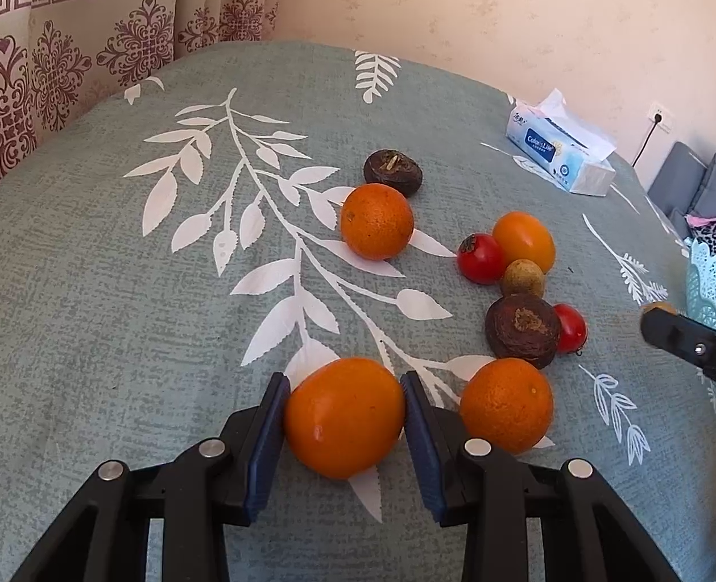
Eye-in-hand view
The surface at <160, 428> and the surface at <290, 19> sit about 1128 mm from each other.
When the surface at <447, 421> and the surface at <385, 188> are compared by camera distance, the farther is the surface at <385, 188>.
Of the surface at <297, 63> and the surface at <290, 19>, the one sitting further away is the surface at <290, 19>.
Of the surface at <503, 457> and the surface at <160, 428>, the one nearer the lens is the surface at <503, 457>.
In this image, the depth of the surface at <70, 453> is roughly 81 mm.
